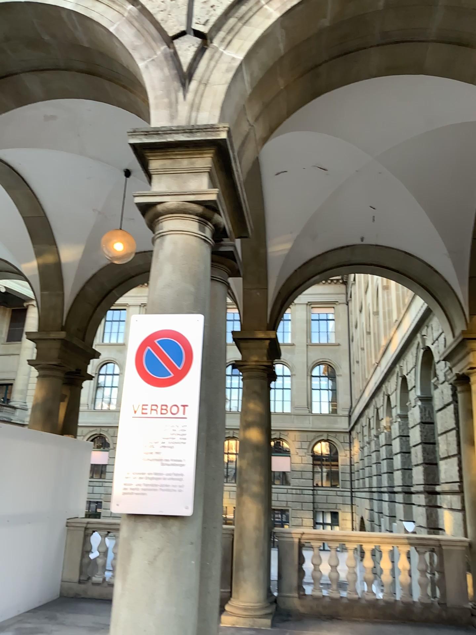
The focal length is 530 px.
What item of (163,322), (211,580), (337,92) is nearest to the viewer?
(163,322)

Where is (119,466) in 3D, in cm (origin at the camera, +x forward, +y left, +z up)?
(264, 59, -78)

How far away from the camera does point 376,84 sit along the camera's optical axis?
4488 mm

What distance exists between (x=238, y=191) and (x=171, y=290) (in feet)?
4.18

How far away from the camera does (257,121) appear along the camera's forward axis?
413 cm

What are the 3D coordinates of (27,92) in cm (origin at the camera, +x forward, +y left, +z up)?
(470, 187, 195)

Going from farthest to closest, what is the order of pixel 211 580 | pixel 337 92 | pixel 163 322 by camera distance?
pixel 337 92
pixel 211 580
pixel 163 322

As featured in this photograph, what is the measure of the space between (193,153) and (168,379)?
1396 mm

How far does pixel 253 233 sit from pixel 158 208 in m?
1.16

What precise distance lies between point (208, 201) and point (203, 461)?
1.58 meters

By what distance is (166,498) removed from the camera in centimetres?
254

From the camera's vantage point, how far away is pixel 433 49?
4.11 m

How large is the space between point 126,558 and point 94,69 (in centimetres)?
370

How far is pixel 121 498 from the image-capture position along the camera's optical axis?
8.44ft

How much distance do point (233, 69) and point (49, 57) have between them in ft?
5.95

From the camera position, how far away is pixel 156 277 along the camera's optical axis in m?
2.98

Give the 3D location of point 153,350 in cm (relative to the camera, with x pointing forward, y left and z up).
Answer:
(276, 43, -20)

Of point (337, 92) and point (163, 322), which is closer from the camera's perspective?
point (163, 322)

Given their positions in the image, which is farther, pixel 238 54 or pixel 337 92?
pixel 337 92

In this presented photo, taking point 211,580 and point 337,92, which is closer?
point 211,580

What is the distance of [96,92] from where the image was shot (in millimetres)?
4648

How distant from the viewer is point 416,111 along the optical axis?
472 centimetres

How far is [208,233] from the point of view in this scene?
3.15 metres
